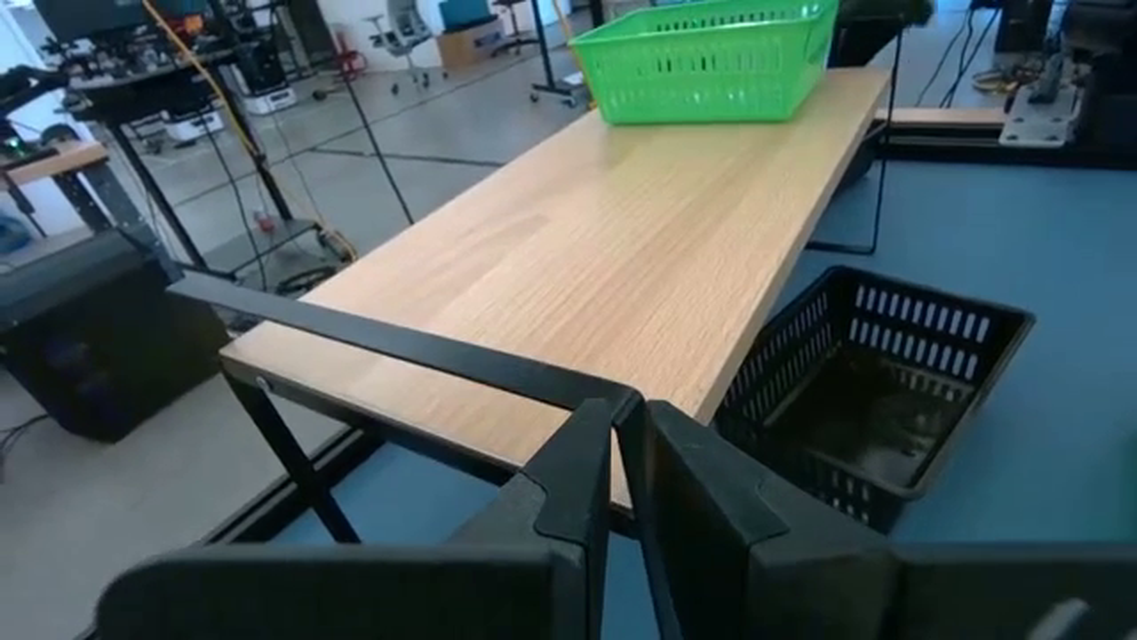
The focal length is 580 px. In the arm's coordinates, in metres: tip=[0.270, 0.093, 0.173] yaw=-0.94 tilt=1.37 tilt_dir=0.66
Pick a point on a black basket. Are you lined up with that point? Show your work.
Black basket: pixel (874, 363)
Where the gripper would land if it went straight down: (644, 548)
Error right in the image ≈ 0.160 m
Error up in the image ≈ 0.219 m
Image right, in the arm's axes = (cos(yaw), sin(yaw)) = (cos(-0.94), sin(-0.94)) = (0.590, -0.808)
Image up, in the arm's axes = (-sin(yaw), cos(yaw)) = (0.808, 0.590)
Move = error right · image right + error up · image up = 0.160 · (0.590, -0.808) + 0.219 · (0.808, 0.590) = (0.271, 0.000) m
Goal = tip + move = (0.270, 0.093) + (0.271, 0.000) = (0.541, 0.093) m
Distance to move = √(0.271² + 0.000²) = 0.271 m
Lined up (within 0.02 m)? 0.271 ≥ 0.02, so no
